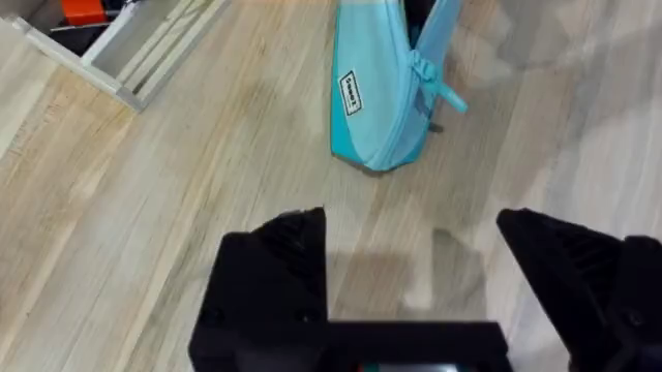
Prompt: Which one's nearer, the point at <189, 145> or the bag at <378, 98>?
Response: bag at <378, 98>

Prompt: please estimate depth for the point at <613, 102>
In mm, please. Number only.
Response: 347

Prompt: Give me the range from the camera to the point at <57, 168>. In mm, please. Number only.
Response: 330

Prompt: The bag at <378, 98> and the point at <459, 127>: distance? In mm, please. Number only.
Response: 107

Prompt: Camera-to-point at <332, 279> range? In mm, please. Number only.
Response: 310

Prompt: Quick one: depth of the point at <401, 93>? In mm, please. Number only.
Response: 251

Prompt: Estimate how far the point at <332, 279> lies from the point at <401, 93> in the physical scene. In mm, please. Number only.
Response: 157

